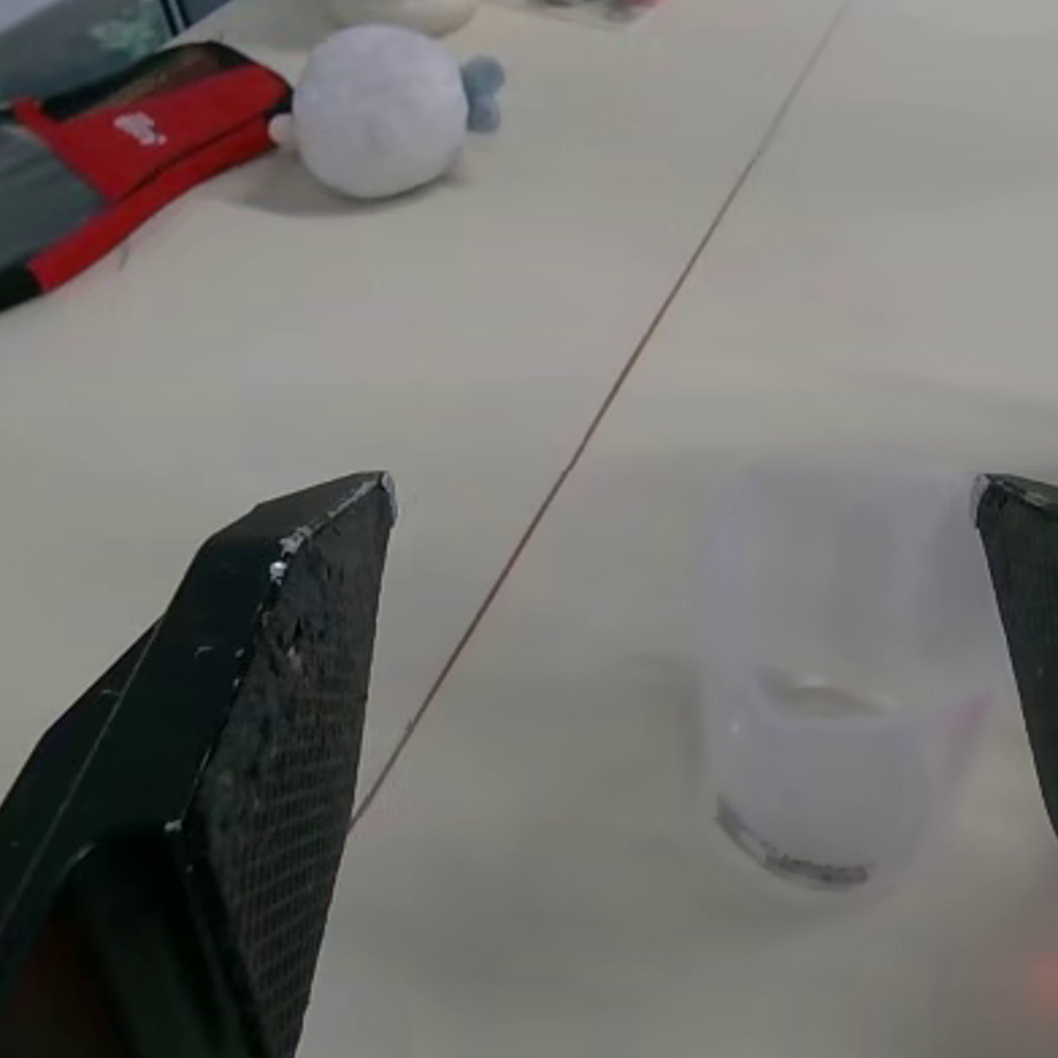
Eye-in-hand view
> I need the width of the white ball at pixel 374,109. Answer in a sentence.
The white ball at pixel 374,109 is approximately 7.8 cm in width.
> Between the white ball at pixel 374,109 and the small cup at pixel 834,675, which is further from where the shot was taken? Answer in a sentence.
Out of the small cup at pixel 834,675 and the white ball at pixel 374,109, the one further from the camera is the white ball.
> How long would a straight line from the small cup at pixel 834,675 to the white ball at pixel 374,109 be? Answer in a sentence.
From the small cup at pixel 834,675 to the white ball at pixel 374,109 it is 31.1 cm.
